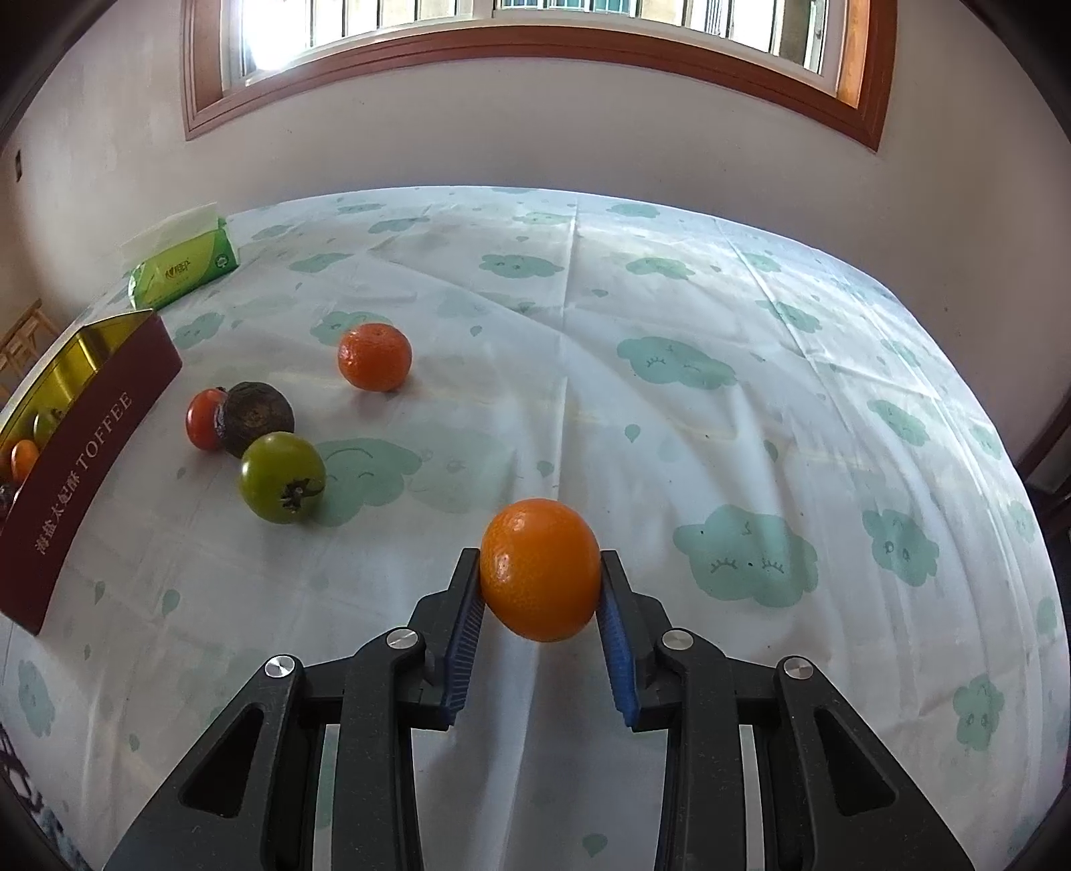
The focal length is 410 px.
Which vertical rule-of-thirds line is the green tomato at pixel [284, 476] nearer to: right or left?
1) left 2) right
1) left

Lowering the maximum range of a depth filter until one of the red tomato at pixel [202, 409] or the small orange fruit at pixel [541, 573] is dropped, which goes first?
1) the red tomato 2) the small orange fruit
1) the red tomato

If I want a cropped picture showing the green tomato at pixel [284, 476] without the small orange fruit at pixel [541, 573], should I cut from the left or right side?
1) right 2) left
1) right

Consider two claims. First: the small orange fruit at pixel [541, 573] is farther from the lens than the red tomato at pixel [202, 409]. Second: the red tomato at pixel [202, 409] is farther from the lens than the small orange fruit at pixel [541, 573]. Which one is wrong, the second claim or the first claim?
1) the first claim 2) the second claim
1) the first claim

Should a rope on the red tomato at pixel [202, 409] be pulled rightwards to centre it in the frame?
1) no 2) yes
2) yes

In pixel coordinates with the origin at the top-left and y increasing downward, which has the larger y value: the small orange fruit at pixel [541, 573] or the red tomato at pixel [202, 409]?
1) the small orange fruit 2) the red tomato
1) the small orange fruit

